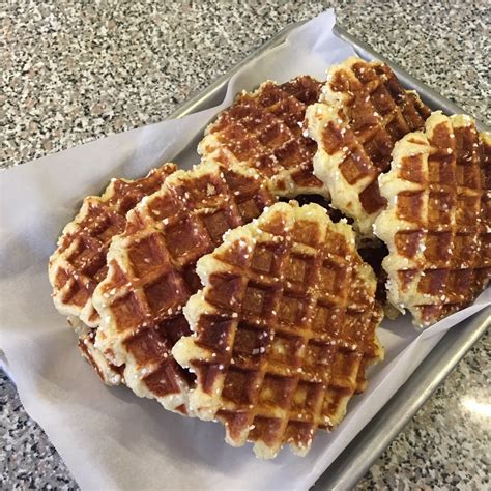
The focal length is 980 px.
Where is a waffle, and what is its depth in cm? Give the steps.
Location: (280, 329)
Opposite edges: (255, 452), (311, 205)
Size in the image = sqrt((311 - 255)**2 + (452 - 205)**2) = 253 px
Real size ~ 12.3 cm
Distance from the camera = focal length * real size / size in the image = 980 * 12.3 / 253 = 47.6 cm
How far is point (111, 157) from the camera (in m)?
0.558
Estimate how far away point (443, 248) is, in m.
0.504
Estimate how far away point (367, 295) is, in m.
0.498
